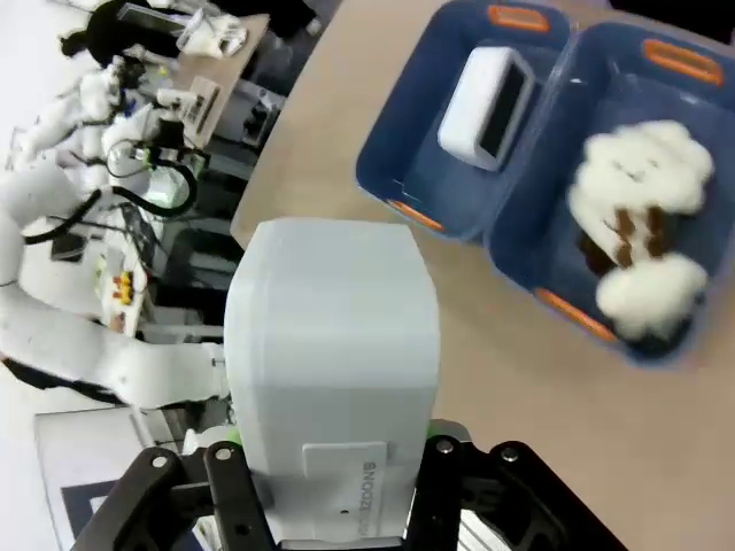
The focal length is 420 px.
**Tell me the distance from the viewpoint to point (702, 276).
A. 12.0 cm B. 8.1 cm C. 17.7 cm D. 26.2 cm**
D

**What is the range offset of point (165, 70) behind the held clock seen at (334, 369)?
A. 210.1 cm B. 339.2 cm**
A

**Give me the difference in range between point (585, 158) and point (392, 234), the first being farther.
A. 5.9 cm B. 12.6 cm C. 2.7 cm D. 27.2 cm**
D

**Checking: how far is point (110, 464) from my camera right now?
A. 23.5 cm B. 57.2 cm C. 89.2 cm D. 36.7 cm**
C

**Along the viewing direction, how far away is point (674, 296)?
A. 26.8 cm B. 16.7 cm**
A

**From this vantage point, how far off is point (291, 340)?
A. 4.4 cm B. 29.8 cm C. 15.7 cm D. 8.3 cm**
D

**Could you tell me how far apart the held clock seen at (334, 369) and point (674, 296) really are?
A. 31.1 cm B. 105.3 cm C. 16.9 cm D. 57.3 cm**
A

